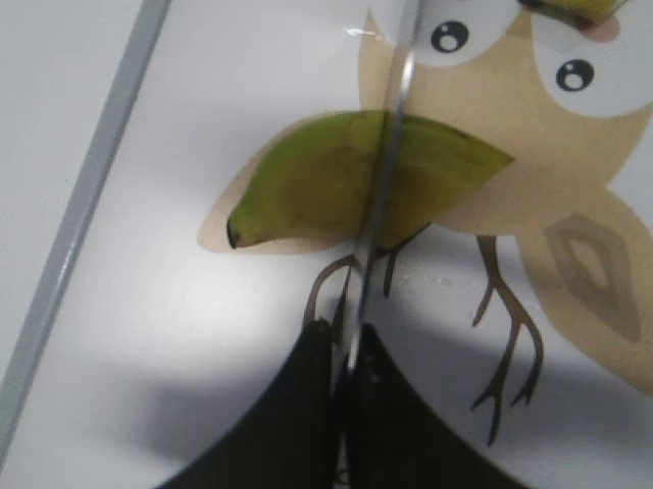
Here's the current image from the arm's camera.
**Question:** how far is pixel [290, 233] from the banana at [357, 183] in real life
(in m)
**Answer:** 0.024 m.

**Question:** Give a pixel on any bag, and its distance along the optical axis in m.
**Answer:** Can't see any bag.

